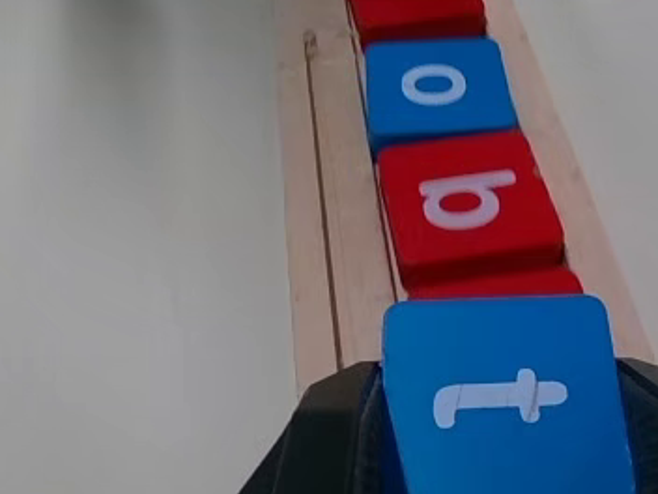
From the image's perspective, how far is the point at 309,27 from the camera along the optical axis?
7.30 inches

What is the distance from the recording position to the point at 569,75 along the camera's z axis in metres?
0.17

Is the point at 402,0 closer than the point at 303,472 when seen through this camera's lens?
No

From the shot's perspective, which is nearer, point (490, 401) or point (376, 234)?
point (490, 401)

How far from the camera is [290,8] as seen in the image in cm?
19.3

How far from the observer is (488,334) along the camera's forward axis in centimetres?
9.5

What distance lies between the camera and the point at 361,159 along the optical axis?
0.496ft

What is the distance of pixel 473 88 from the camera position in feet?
0.50

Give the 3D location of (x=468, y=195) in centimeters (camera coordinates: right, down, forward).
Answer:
(2.5, -0.9, 13.2)

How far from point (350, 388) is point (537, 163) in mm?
74

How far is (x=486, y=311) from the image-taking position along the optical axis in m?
0.10

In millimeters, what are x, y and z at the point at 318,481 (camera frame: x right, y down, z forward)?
(-1, 22, 69)

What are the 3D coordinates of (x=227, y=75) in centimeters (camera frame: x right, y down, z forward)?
(-2.4, -4.1, 18.6)

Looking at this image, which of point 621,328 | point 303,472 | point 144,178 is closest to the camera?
point 303,472

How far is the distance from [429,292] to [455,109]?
0.143ft

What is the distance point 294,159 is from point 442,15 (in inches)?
1.92

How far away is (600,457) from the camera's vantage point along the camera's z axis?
83 millimetres

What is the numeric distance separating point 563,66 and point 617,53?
0.047ft

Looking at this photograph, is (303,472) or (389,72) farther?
(389,72)

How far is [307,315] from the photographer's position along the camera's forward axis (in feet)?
0.43

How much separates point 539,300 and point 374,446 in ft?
0.10

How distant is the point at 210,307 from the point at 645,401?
83 millimetres

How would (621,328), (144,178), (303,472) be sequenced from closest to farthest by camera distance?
(303,472) → (621,328) → (144,178)
